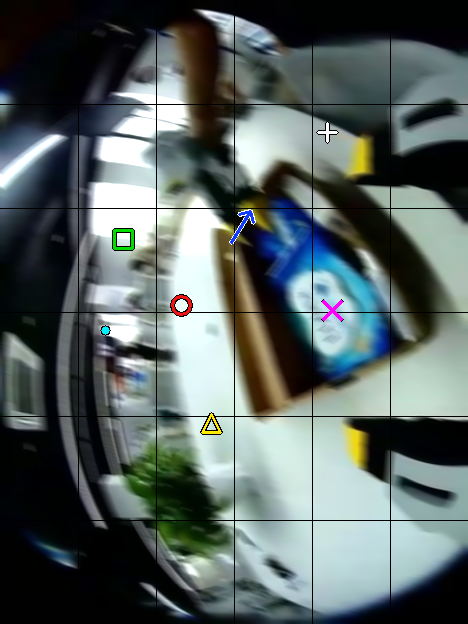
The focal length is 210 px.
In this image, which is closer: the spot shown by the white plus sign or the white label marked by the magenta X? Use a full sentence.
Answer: Looking at the spot shown by the white plus sign and the white label marked by the magenta X, what sits nearer the lens is the white label marked by the magenta X.
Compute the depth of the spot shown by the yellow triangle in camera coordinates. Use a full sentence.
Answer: The spot shown by the yellow triangle lies at roughly 62.6cm from the camera.
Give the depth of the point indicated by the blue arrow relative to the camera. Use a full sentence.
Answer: The point indicated by the blue arrow is at a depth of 24.4cm.
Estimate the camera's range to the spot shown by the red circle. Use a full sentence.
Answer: The spot shown by the red circle has a depth from the camera of 95.7cm.
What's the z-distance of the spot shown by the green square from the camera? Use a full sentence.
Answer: From the viewpoint of this photo, the spot shown by the green square is 434.0cm away.
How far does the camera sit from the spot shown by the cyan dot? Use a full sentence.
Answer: Relative to the camera, the spot shown by the cyan dot sits at a depth of 516.9cm.
